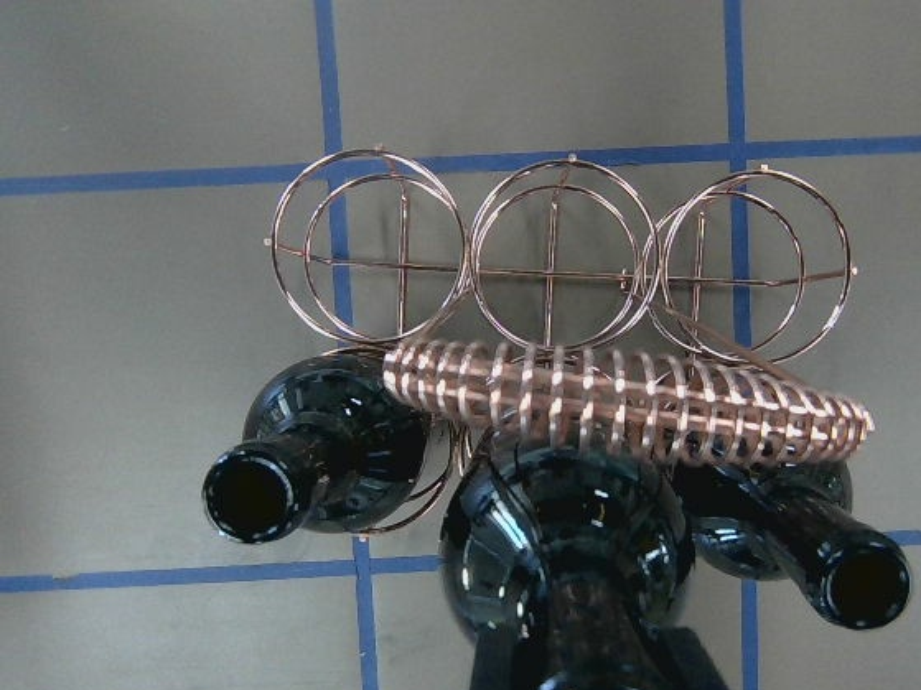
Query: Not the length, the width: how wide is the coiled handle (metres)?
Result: 0.018 m
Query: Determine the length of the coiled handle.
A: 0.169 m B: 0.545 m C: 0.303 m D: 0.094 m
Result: D
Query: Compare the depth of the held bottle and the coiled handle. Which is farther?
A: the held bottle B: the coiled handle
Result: A
